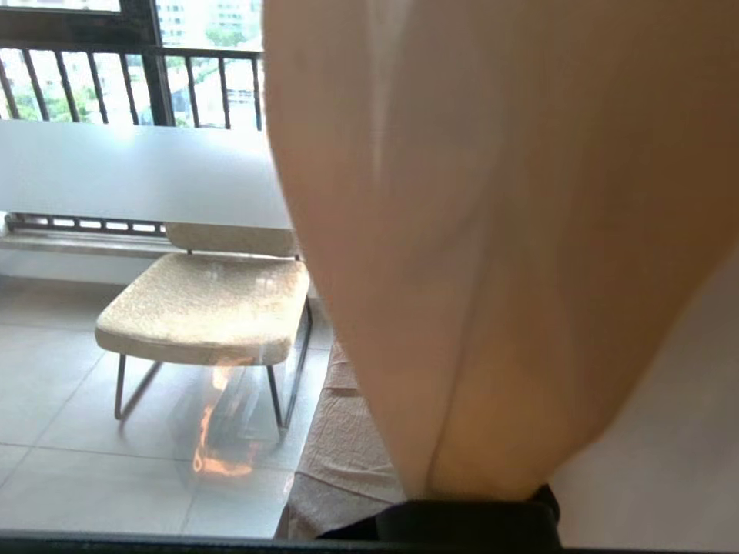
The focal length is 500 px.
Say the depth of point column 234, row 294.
approximately 4.8 feet
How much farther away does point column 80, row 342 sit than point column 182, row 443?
approximately 1.1 feet
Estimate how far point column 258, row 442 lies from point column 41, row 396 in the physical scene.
approximately 2.5 feet
